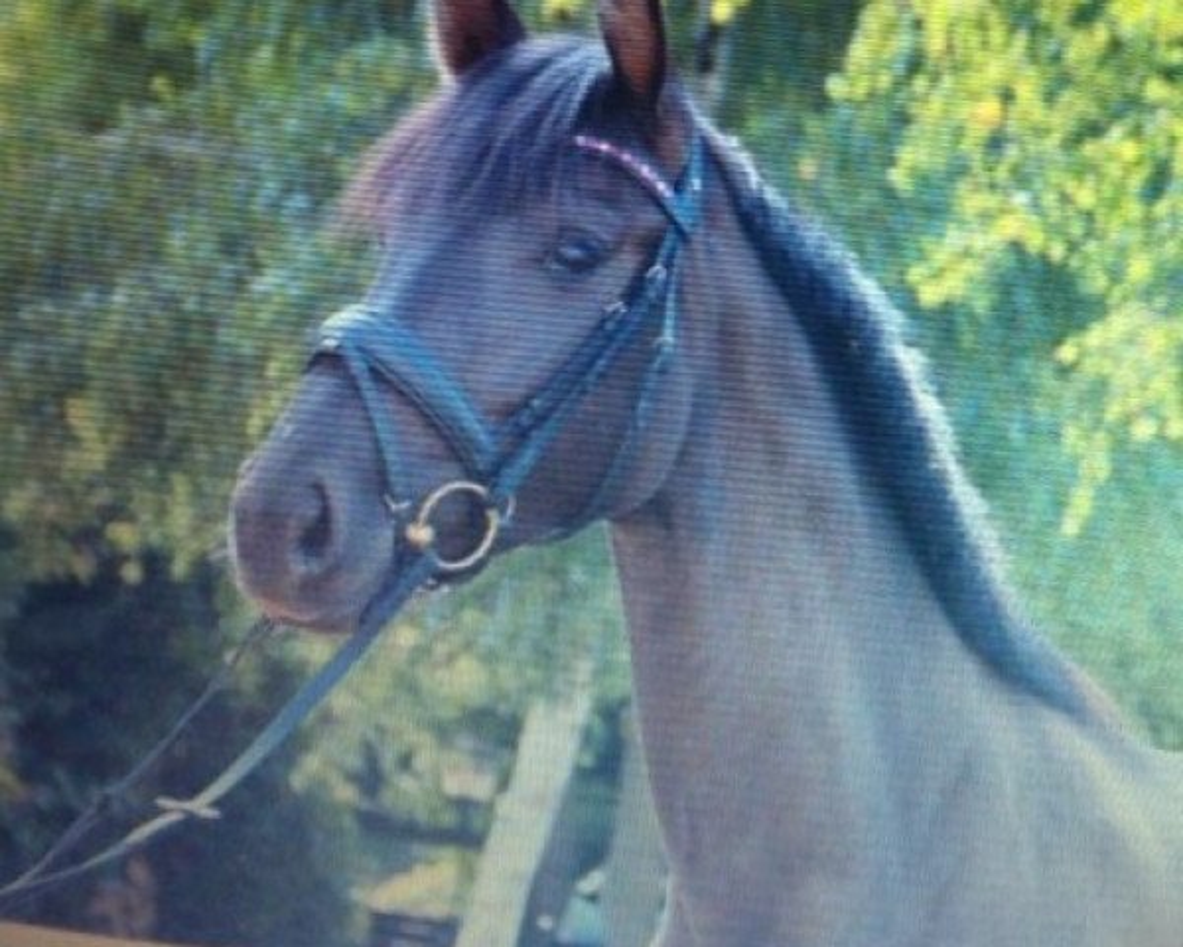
The bridle seen at [545, 407]: how wide?
A) 0.25 m B) 0.16 m C) 0.37 m
A
The metal ring seen at [428, 531]: how wide?
A) 0.13 m B) 0.08 m
B
Depth estimate for the metal ring seen at [428, 531], please.
A) 2.20 m B) 1.12 m
A
Please estimate how far the bridle seen at [545, 407] lies from the metal ring seen at [428, 531].
A) 0.13 m B) 1.05 m C) 0.26 m D) 0.53 m
A
